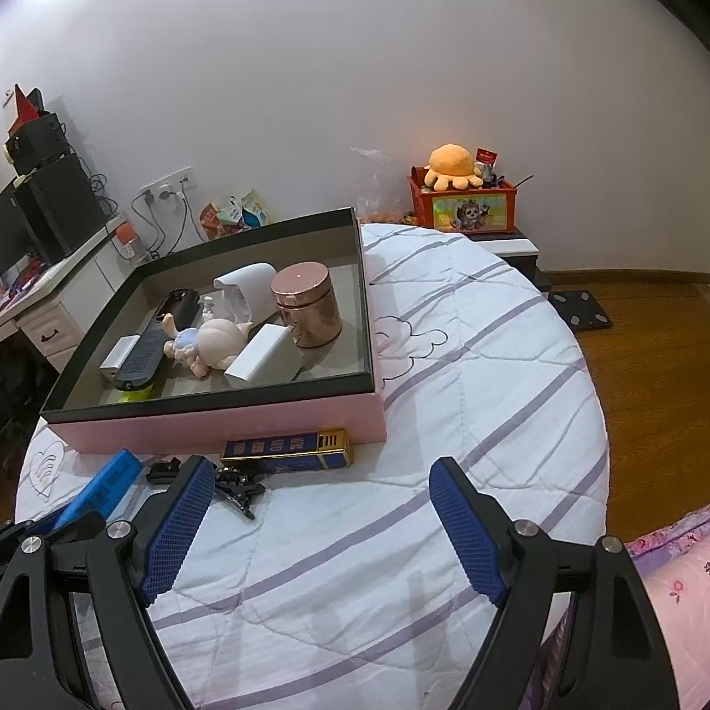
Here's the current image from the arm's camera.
If the photo were flipped vertically, which side would the hair clip be on, left or right? Answer in JSON.
=> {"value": "left"}
Which of the doll or the hair clip survives longer if the picture is cropped upward from its bottom? Answer in JSON.
=> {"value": "the doll"}
